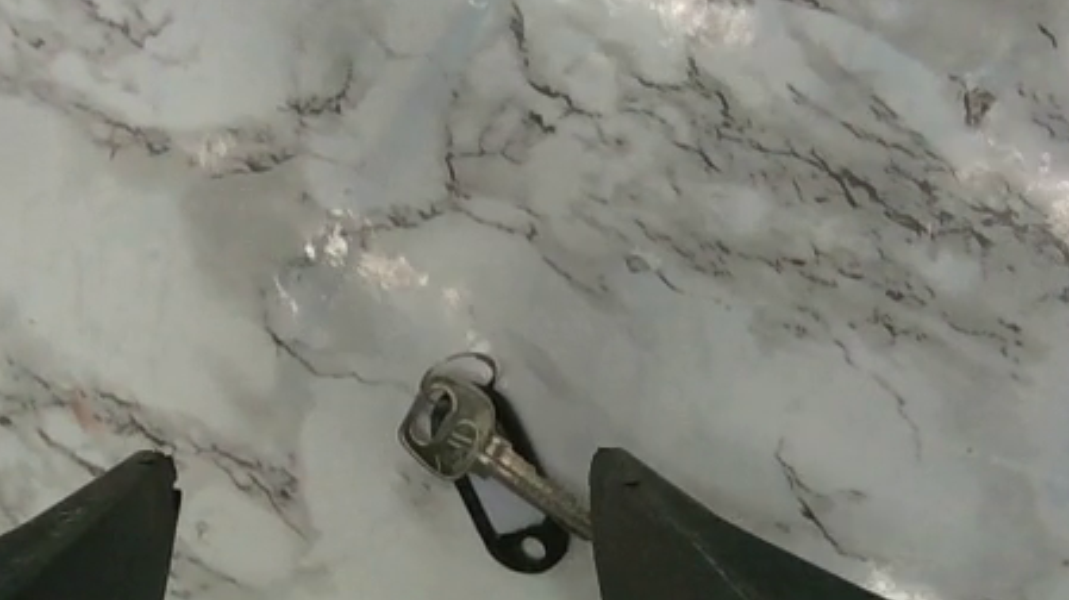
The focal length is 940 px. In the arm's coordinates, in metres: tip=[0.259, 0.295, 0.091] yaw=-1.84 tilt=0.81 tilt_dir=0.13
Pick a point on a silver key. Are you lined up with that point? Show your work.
Silver key: at (448, 427)
Spot straight below the gripper: (512, 387)
Offset right in the picture: about -0.014 m
Offset up in the picture: about -0.009 m
Picture right, in the arm's axes = (cos(yaw), sin(yaw)) = (cos(-1.84), sin(-1.84)) = (-0.266, -0.964)
Picture up, in the arm's axes = (-sin(yaw), cos(yaw)) = (0.964, -0.266)
Move = offset right * picture right + offset up * picture up = -0.014 * (-0.266, -0.964) + (-0.009) * (0.964, -0.266) = (-0.005, 0.016) m
Target = tip + move = (0.259, 0.295) + (-0.005, 0.016) = (0.254, 0.311) m
Distance to move = sqrt((-0.005)^2 + 0.016^2) = 0.017 m
Lined up (within 0.02 m)? 0.017 < 0.02, so yes
